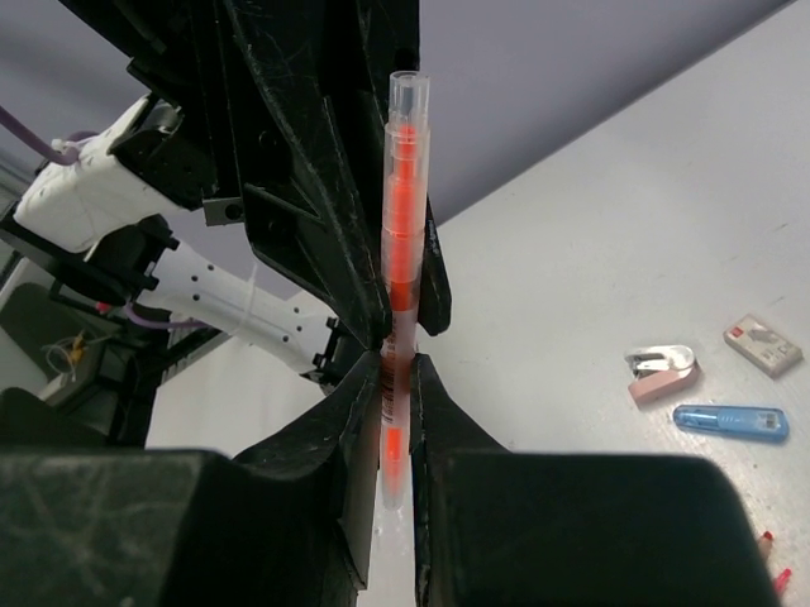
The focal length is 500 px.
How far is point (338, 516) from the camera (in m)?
0.071
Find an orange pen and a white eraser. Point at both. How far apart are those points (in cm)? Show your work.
Orange pen: at (406, 129), depth ≈ 12.5 cm
White eraser: at (757, 342), depth ≈ 44.5 cm
Offset in the image plane ≈ 32.2 cm
Depth offset = 44.5 - 12.5 = 32.0 cm
Distance = √(offset in the image plane² + depth offset²) = √(32.2² + 32.0²) = 45.4 cm
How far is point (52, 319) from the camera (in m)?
2.345
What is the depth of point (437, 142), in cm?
75.1
